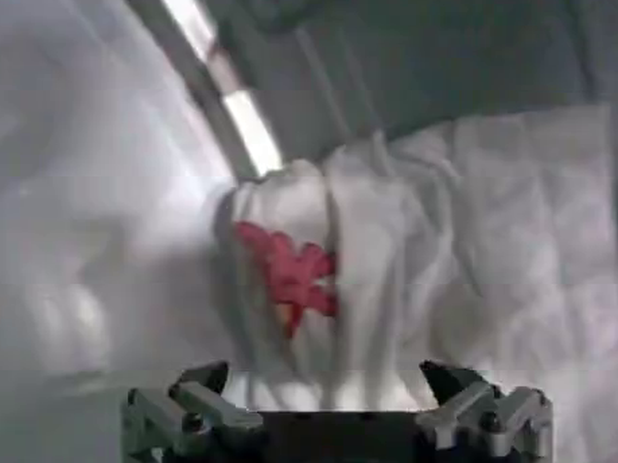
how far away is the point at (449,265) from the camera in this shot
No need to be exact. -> About 27 cm.
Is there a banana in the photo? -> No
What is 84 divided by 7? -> 12
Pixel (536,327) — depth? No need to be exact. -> About 26 cm.
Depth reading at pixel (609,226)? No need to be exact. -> About 25 cm.
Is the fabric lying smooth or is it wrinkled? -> Wrinkled, with bunched folds
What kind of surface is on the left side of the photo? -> It is a smooth, shiny, pale grey surface.
